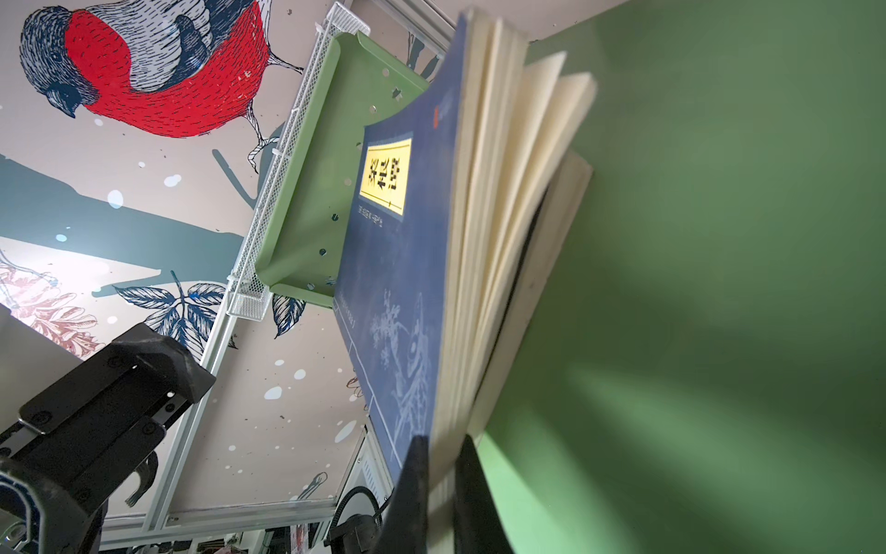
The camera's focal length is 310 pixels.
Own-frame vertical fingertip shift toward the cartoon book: Up.
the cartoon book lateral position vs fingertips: 0.6 centimeters right.
